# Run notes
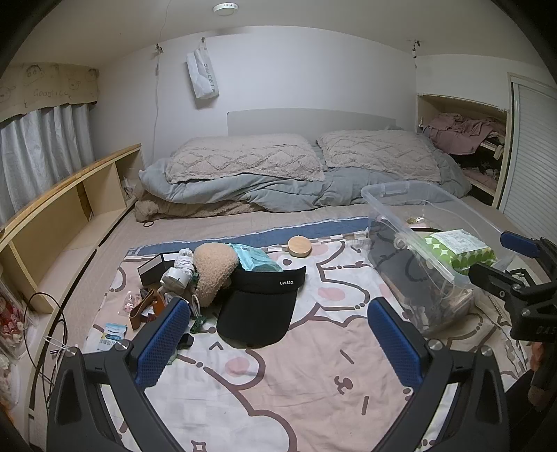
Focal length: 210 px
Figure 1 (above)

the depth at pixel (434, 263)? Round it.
roughly 0.29m
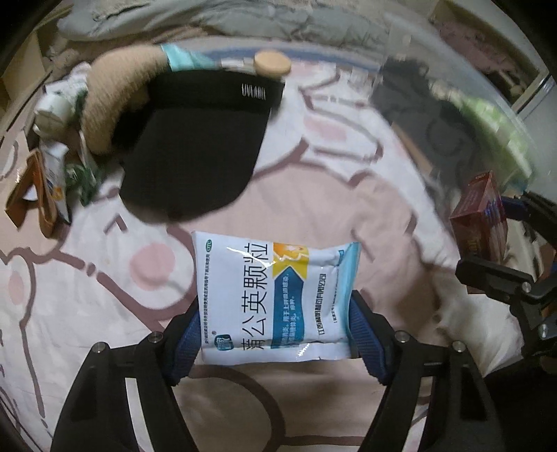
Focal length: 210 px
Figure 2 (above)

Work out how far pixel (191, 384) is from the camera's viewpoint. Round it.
roughly 0.14m
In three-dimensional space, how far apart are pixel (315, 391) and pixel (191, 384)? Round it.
roughly 0.11m
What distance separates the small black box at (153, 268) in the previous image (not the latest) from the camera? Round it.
roughly 0.43m
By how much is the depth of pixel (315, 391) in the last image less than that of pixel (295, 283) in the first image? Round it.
0.30m
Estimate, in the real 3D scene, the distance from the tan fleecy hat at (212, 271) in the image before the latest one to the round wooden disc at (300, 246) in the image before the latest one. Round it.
roughly 0.27m
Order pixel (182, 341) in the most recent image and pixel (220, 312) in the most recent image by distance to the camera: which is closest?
pixel (182, 341) in the most recent image
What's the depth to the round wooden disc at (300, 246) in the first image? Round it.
roughly 0.60m
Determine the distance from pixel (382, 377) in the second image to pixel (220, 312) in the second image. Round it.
roughly 0.08m
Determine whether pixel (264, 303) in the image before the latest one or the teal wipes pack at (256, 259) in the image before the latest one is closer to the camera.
pixel (264, 303) in the image before the latest one
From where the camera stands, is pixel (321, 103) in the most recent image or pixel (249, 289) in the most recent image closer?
pixel (249, 289) in the most recent image
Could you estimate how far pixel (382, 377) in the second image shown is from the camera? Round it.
roughly 0.06m
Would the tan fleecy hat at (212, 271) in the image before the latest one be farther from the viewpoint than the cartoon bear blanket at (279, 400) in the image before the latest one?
yes
